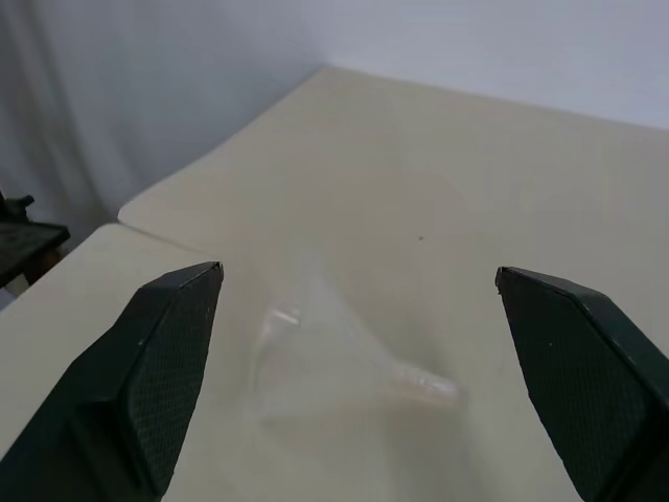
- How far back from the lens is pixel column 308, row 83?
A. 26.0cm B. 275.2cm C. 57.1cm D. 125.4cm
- C. 57.1cm
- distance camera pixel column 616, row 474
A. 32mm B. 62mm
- B. 62mm
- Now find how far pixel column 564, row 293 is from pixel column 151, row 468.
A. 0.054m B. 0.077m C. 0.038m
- B. 0.077m
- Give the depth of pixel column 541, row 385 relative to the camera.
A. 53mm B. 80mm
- B. 80mm
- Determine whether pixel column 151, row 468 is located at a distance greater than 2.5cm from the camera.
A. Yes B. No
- A. Yes
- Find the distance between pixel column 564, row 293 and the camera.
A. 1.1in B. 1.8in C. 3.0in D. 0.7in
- C. 3.0in
